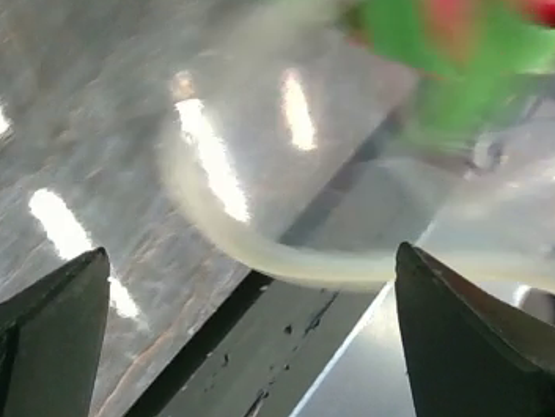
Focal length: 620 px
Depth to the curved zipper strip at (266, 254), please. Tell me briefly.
I'd say 295 millimetres.
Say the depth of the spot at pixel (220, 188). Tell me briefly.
I'd say 248 millimetres.
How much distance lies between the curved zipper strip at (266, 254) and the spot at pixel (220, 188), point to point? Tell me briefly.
Estimated: 59 millimetres.
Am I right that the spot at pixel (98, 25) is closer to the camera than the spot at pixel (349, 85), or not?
yes
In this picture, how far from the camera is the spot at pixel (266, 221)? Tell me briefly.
Estimated at 284 millimetres.
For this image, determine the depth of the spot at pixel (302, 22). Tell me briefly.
Roughly 250 millimetres.
